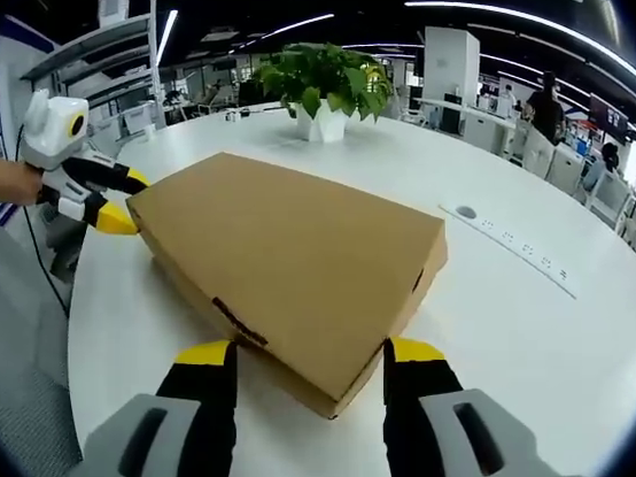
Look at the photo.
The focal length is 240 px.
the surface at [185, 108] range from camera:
4.25 m
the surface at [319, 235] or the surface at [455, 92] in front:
The surface at [319, 235]
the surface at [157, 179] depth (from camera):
0.49 m
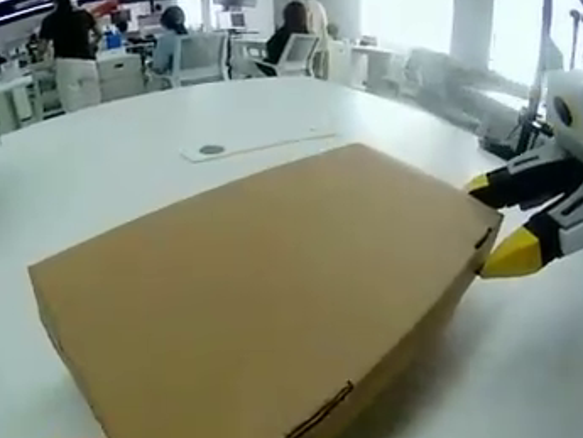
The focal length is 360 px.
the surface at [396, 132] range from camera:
0.73 m
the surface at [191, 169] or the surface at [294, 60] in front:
The surface at [191, 169]
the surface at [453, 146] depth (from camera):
0.72 m
